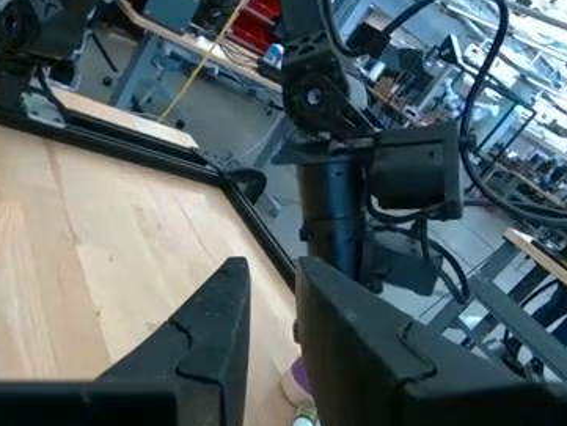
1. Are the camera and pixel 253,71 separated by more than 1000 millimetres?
Yes
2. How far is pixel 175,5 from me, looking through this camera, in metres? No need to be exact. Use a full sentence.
From the lens, pixel 175,5 is about 2.20 metres away.
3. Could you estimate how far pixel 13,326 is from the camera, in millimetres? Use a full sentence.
The camera is separated from pixel 13,326 by 363 millimetres.
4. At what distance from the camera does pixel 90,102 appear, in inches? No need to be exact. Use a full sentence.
From the lens, pixel 90,102 is about 30 inches away.
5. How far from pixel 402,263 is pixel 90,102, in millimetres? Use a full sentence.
The Euclidean distance from pixel 90,102 to pixel 402,263 measures 566 millimetres.
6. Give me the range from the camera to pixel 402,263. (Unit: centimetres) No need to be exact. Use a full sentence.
The estimated depth of pixel 402,263 from the camera is 45 centimetres.
